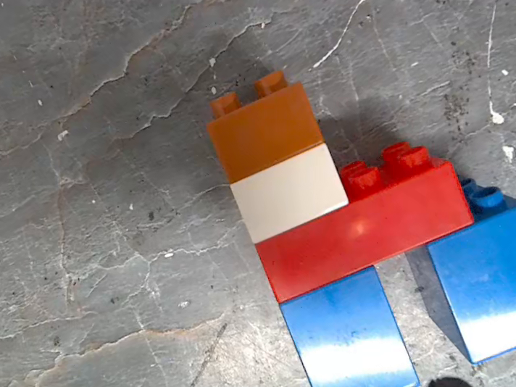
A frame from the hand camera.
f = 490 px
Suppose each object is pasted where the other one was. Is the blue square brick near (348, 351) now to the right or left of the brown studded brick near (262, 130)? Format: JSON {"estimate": "left"}
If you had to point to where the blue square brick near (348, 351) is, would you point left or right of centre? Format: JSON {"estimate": "right"}
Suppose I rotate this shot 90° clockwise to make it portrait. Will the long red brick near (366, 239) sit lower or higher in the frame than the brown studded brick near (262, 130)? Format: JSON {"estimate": "lower"}
